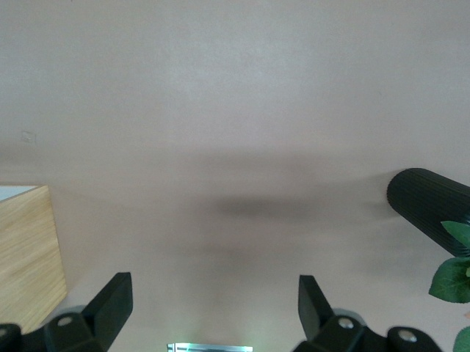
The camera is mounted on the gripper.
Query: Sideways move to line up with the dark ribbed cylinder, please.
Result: right 30.7 centimeters
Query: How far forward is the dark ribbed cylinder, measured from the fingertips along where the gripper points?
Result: 27.9 centimeters
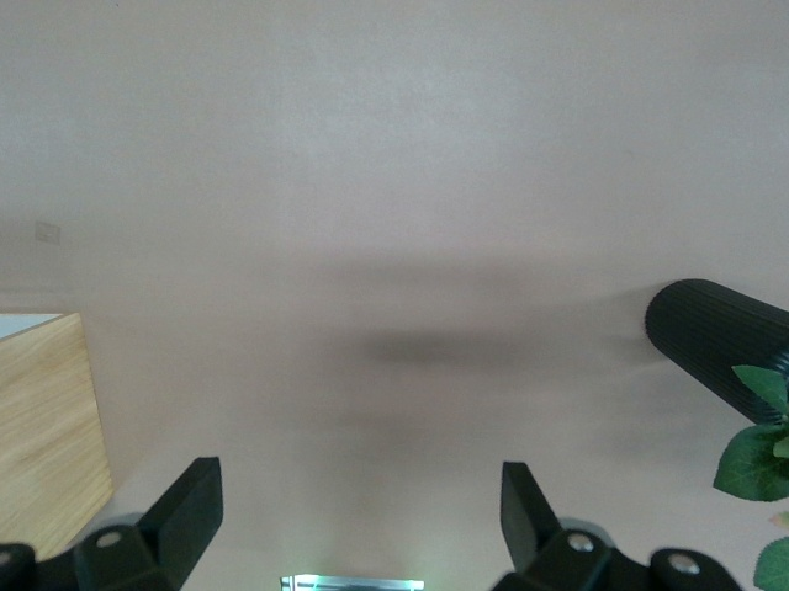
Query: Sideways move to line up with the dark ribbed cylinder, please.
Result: right 30.4 centimeters
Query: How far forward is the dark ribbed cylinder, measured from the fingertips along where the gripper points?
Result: 27.7 centimeters
